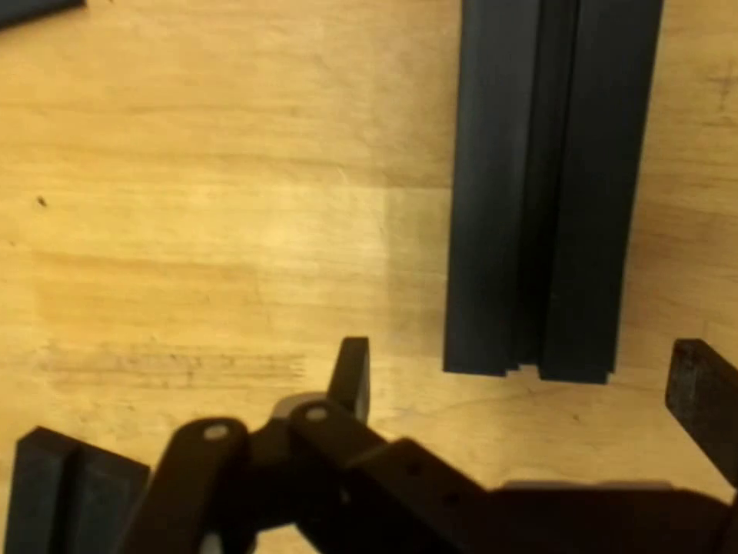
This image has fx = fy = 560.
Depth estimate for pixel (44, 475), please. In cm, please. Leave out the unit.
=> 29.8
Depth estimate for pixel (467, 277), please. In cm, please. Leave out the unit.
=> 21.1
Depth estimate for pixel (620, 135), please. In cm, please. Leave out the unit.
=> 18.5
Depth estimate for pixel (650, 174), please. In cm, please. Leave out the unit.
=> 21.2
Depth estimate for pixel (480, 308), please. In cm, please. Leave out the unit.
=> 21.3
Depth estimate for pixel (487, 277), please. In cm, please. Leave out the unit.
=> 21.0
